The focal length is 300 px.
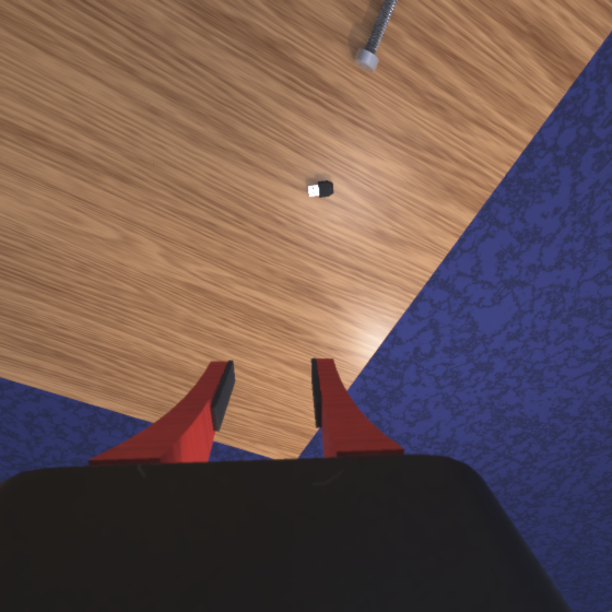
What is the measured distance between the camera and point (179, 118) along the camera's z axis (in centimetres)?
32.4

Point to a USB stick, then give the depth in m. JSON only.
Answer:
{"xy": [321, 189], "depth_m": 0.350}

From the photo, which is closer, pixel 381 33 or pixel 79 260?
pixel 381 33

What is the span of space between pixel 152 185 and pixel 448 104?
34.1 cm

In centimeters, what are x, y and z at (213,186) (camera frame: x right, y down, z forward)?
(-10.9, -14.1, 35.7)

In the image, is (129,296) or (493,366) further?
(493,366)

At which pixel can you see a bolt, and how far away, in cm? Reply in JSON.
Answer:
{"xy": [375, 38], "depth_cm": 28.2}

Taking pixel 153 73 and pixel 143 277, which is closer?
pixel 153 73

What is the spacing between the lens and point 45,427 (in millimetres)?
1715

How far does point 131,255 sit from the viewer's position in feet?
1.30

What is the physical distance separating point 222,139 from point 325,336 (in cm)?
28.8

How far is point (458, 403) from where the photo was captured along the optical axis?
1.65 meters

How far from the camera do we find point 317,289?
1.382 ft

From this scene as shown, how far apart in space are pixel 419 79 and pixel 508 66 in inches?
3.52

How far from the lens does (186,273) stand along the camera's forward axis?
1.342ft

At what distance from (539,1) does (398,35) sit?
0.429 ft

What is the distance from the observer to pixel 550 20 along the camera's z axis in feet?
0.95

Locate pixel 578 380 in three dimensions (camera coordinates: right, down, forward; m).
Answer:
(1.421, 0.390, 1.576)

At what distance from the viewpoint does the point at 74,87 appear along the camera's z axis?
1.020 feet
